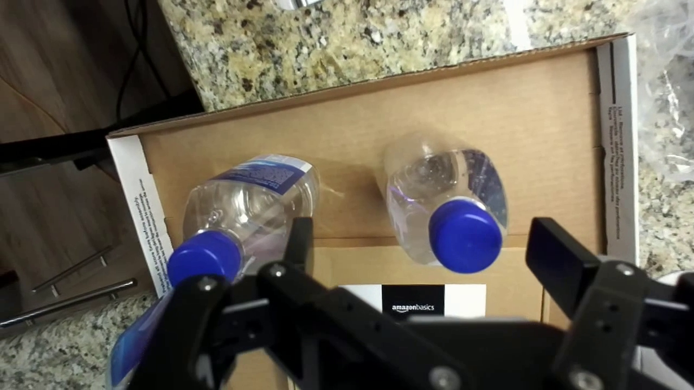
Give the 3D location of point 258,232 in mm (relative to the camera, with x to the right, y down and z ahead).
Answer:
(-50, 20, 219)

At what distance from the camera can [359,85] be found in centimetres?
30.1

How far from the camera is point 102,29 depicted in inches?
46.82

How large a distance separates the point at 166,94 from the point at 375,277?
3.664 ft

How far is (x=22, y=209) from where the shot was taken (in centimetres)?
136.5

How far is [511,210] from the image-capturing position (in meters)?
0.352

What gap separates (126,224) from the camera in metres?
1.353

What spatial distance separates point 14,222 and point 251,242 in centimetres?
160.9

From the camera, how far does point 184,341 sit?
87 mm

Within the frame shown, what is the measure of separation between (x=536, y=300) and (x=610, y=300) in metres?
0.278

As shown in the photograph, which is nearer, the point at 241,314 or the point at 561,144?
the point at 241,314

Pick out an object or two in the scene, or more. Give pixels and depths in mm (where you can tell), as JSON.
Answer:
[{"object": "clear water bottle", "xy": [433, 190]}, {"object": "shallow cardboard tray", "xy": [347, 128], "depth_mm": 344}, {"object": "speckled stone counter", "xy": [325, 43], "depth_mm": 331}, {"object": "package", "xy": [415, 301], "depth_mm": 352}]

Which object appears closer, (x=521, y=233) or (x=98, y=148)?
(x=521, y=233)

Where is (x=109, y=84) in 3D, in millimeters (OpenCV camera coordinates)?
(-739, -344, 1226)

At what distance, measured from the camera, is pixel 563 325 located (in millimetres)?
376

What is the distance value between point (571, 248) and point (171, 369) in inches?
4.82

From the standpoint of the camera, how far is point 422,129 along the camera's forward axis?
340mm
